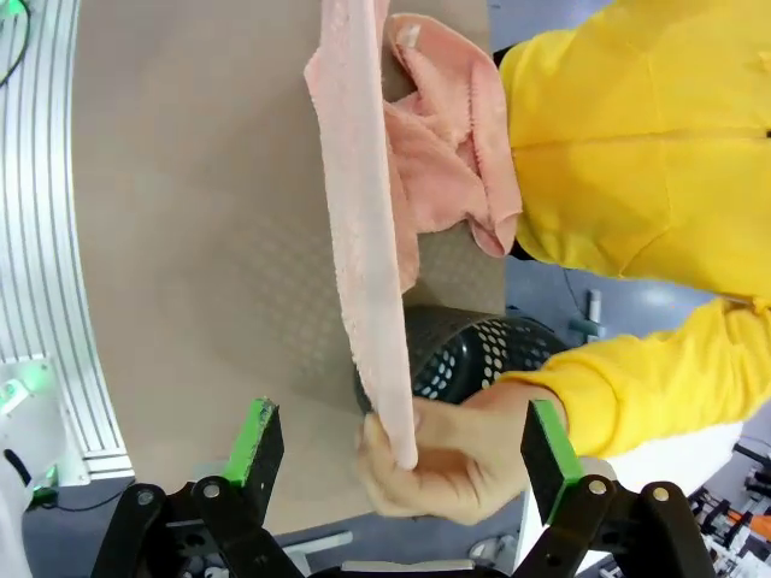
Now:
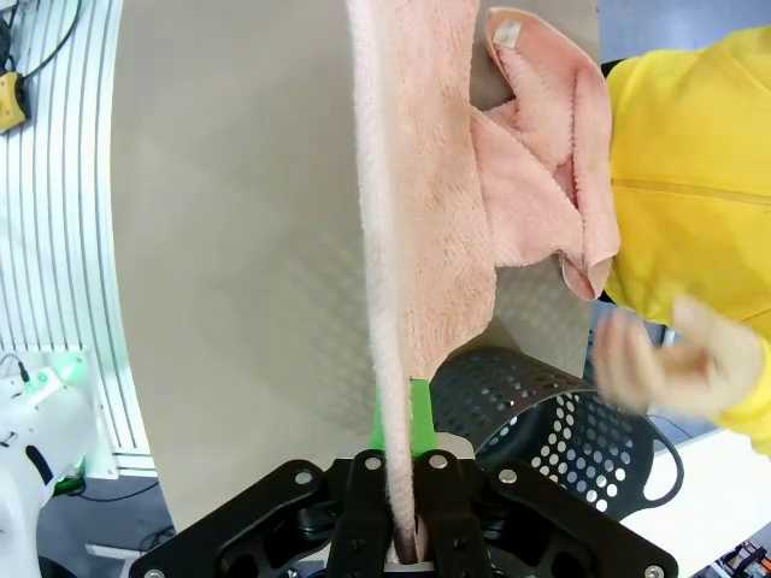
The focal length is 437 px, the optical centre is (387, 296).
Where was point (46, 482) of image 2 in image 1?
[25, 483]
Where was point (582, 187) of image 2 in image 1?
[483, 159]
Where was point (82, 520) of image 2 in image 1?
[54, 555]
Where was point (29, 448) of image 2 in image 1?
[6, 451]
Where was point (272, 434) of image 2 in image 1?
[233, 406]
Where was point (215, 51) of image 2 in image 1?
[160, 66]
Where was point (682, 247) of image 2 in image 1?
[576, 198]
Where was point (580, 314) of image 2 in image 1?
[495, 271]
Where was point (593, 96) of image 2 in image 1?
[487, 82]
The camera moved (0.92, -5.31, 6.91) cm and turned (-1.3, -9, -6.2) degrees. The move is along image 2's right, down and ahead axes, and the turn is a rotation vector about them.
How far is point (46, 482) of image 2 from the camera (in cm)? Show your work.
In image 1: (25, 483)
Lens distortion: too large to triangulate
Depth by eye: about 41.5 cm
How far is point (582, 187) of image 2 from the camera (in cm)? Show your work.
In image 1: (483, 159)
Lens distortion: too large to triangulate
Depth by eye: about 46.0 cm
